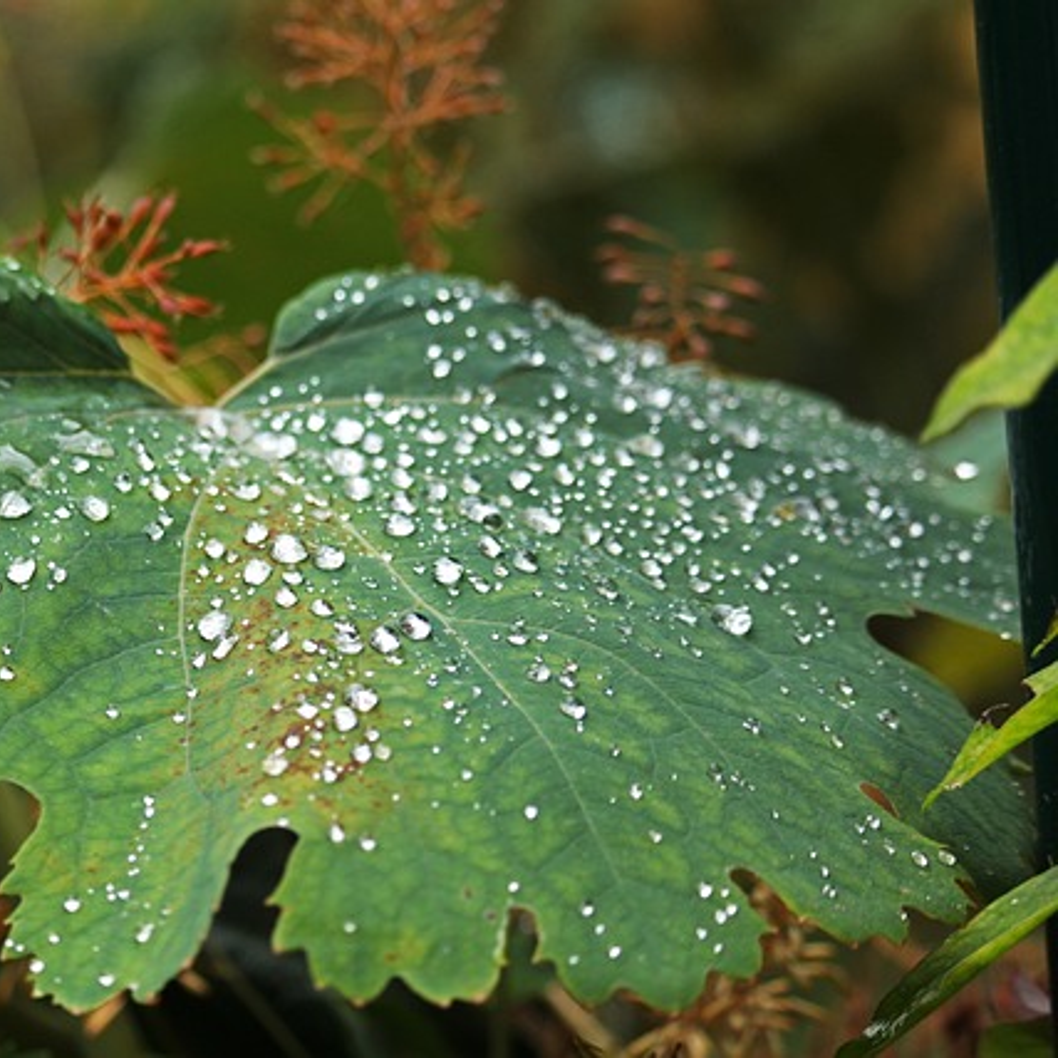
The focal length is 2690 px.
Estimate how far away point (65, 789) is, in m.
0.356
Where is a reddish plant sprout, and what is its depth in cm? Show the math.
Position in the image: (130, 268)
Endpoints: (68, 209), (187, 318)
Size in the image = √((187 - 68)² + (318 - 209)²) = 161 px
Physical size ≈ 2.6 cm
Distance from the camera = focal length × physical size / size in the image = 2690 × 2.6 / 161 = 43.4 cm
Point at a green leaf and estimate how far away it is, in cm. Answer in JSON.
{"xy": [308, 620], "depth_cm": 36.8}
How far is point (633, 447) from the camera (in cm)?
42.8
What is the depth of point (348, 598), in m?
0.373
